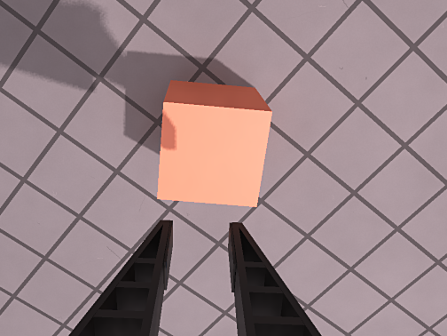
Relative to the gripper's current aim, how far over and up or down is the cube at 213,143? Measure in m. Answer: 0.005 right, 0.015 up
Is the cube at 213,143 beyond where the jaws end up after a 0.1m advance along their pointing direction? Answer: No.
